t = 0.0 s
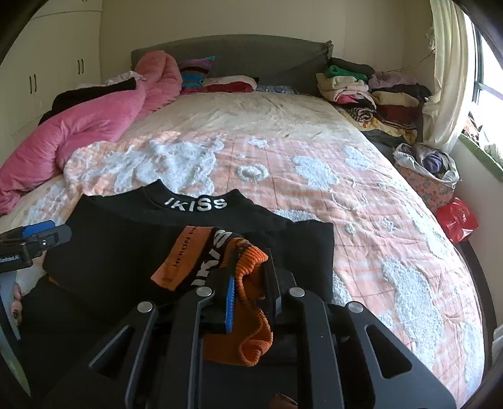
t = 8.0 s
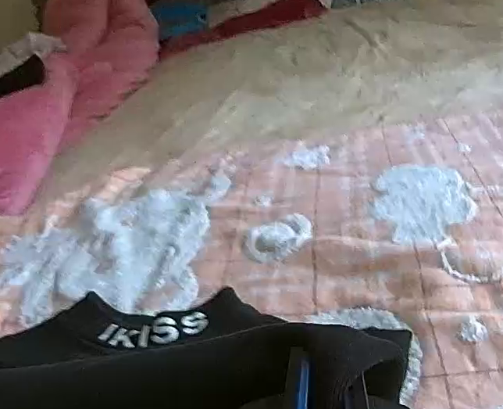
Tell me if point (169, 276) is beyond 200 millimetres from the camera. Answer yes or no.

yes

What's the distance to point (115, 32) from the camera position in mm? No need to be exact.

1620

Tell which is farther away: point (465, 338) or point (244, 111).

point (244, 111)

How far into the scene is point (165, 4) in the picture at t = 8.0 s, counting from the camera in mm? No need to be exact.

1724

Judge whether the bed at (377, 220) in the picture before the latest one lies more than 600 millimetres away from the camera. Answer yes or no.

no

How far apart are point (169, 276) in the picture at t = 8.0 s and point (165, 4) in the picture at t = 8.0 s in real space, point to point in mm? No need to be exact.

1562

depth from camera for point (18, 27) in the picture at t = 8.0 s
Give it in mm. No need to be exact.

2377

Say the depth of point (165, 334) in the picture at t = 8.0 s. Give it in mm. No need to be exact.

336

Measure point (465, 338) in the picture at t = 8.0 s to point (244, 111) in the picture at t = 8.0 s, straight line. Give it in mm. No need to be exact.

621

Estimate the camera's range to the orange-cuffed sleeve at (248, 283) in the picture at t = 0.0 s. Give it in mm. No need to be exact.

99

